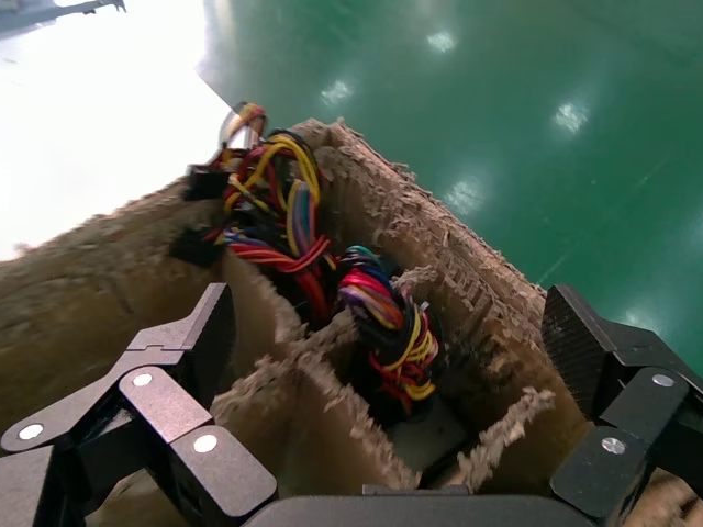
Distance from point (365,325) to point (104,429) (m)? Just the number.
0.139
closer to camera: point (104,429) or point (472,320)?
point (104,429)
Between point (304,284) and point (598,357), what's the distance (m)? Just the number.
0.159
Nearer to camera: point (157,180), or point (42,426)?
point (42,426)
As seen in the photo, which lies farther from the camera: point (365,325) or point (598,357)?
point (365,325)
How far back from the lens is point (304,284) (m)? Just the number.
0.248
